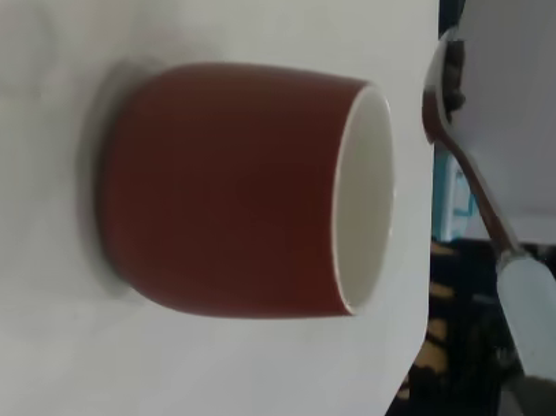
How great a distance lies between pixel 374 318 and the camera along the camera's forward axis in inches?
26.89

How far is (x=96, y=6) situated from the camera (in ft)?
0.938

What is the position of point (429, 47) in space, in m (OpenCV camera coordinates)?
(0.138, -0.146, 0.775)

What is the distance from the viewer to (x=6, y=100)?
0.247 meters

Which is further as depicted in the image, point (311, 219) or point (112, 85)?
point (112, 85)

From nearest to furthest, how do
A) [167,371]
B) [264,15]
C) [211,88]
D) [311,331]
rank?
[211,88] → [167,371] → [264,15] → [311,331]

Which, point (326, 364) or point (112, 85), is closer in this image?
point (112, 85)

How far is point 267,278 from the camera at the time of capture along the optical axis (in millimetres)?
268

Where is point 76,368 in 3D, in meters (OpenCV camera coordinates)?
(-0.070, 0.056, 0.288)

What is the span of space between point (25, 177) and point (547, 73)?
1341 mm

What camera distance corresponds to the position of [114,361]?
311 mm

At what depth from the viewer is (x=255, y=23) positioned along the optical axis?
1.339 feet

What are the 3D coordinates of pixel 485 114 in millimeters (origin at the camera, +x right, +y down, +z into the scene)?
(377, -170, 1544)

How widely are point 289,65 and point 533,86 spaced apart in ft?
3.704

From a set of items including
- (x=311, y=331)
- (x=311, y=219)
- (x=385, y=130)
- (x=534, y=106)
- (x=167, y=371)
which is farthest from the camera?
(x=534, y=106)

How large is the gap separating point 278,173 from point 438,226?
1.384m

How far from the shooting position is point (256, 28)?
16.15 inches

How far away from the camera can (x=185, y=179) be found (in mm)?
266

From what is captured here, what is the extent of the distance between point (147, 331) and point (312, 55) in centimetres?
22.0

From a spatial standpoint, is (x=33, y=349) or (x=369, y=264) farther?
(x=369, y=264)

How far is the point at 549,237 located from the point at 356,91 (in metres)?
1.427

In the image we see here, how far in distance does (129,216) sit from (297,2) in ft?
0.729

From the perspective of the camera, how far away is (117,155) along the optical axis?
0.279 meters
